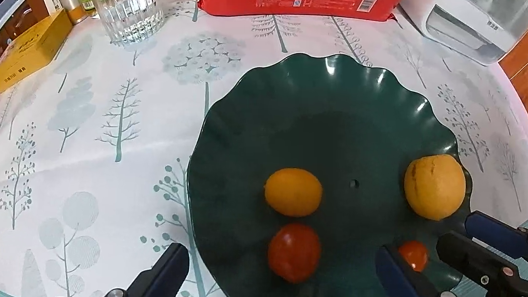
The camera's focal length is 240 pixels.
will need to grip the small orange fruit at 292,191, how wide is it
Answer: 3.6 cm
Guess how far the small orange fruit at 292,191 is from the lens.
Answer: 14.4 cm
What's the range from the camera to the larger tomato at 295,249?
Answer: 13.3 cm
